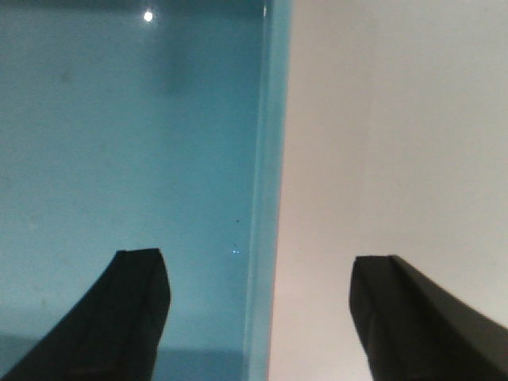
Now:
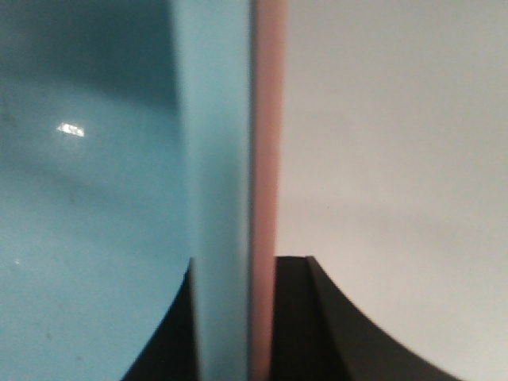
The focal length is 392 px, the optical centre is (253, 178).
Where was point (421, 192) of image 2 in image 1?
[332, 224]
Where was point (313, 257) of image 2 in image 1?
on the gripper
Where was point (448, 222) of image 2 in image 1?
[373, 252]
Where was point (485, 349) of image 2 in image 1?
out of view
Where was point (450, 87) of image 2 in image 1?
[330, 89]
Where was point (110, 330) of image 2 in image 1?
out of view
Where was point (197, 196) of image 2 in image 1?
out of view
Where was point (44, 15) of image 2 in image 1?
out of view
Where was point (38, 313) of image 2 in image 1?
out of view
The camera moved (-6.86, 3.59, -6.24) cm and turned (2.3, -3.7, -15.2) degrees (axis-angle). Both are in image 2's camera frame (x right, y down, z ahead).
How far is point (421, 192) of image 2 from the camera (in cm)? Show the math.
Same point in image 1: (332, 224)
Lens distortion: small
Without the rotation = (332, 224) rotated by (-2.3, 3.7, 15.2) degrees = (342, 264)
Disparity in x = 342 − 421 = -79 px
Pixels from centre = 342 − 253 = 89 px
Depth = (focal length × move right − pixels from centre × move ahead) ÷ disparity = (392 × (-6.86) − 89 × (-6.24)) ÷ (-79) = (-2689.12 − (-555.36)) ÷ (-79) = -2133.76 ÷ (-79) = 27.0 cm
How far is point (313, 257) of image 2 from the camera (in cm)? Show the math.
Same point in image 1: it moves with the camera, so can't triangulate
Depth by eye ≈ 11.0 cm
